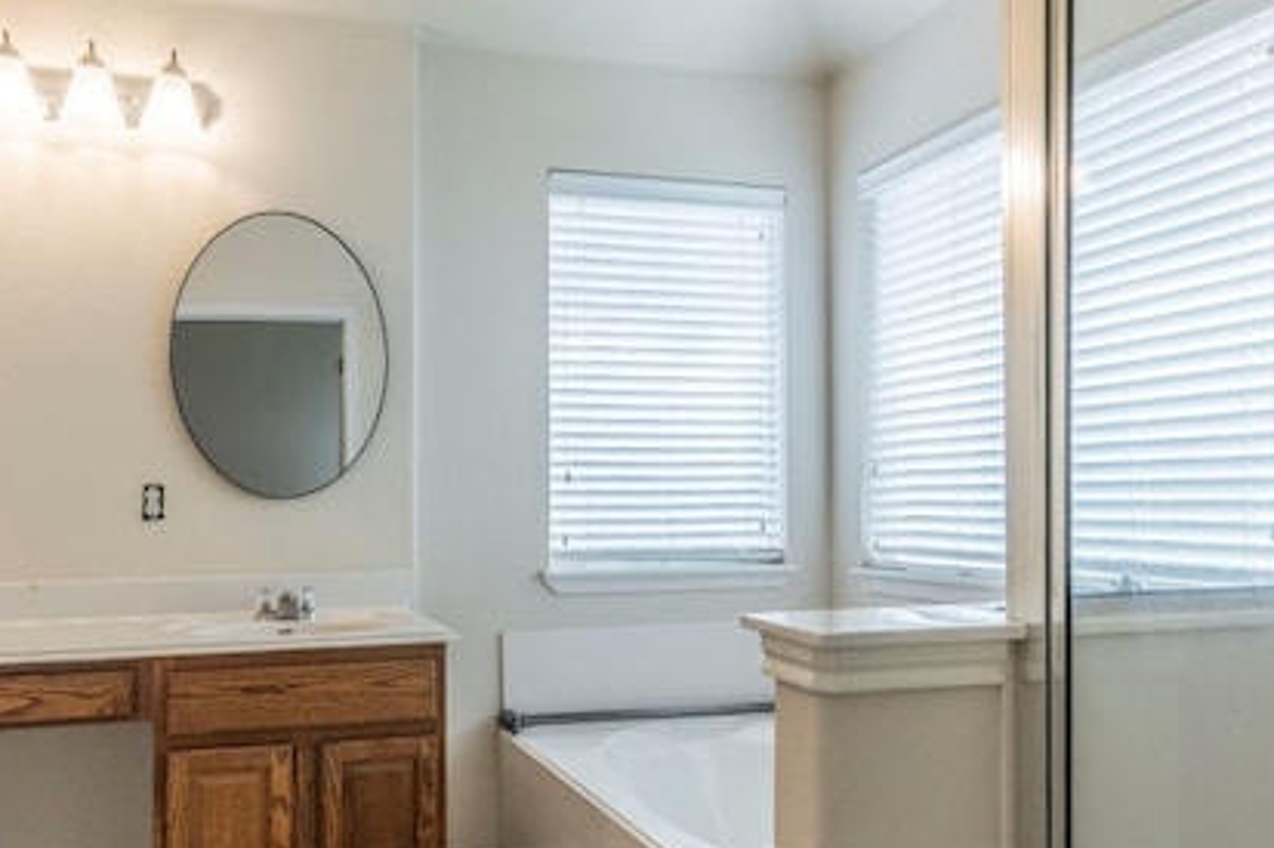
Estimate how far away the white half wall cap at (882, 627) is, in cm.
152.9
